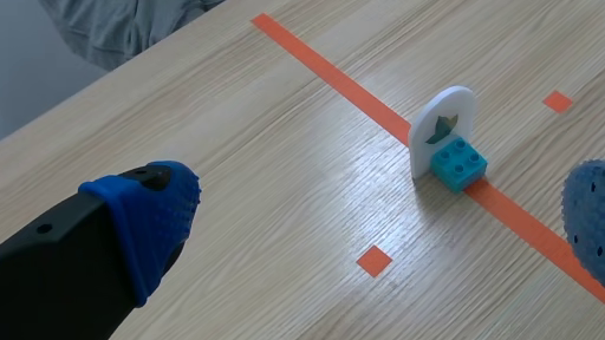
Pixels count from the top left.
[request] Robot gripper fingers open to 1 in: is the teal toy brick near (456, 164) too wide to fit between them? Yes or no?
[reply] yes
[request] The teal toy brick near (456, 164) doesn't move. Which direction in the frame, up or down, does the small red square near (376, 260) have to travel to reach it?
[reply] up
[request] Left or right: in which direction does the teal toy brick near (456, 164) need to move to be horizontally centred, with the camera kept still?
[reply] left
